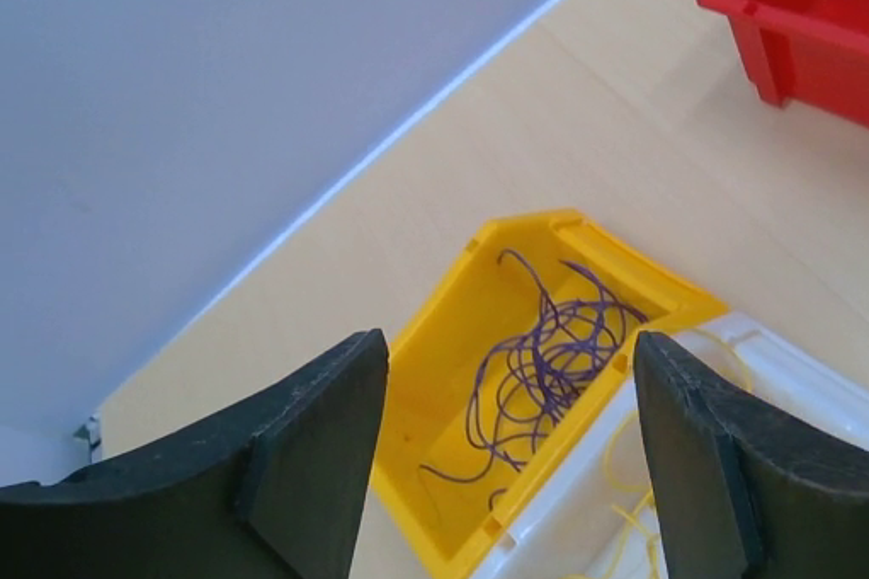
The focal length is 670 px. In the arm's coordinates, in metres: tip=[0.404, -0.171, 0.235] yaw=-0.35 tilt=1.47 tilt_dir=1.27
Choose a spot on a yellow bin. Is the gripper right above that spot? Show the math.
Yellow bin: at (483, 303)
Spot straight below the gripper: (732, 521)
Offset right in the picture ≈ -0.105 m
Offset up in the picture ≈ 0.117 m
Picture right, in the arm's axes = (cos(yaw), sin(yaw)) = (cos(-0.35), sin(-0.35)) = (0.939, -0.343)
Picture up, in the arm's axes = (-sin(yaw), cos(yaw)) = (0.343, 0.939)
Move = offset right * picture right + offset up * picture up = -0.105 * (0.939, -0.343) + 0.117 * (0.343, 0.939) = (-0.058, 0.146) m
Goal = tip + move = (0.404, -0.171) + (-0.058, 0.146) = (0.346, -0.025) m
Distance to move = sqrt((-0.058)^2 + 0.146^2) = 0.157 m
Lined up (within 0.02 m)? 0.157 >= 0.02, so no
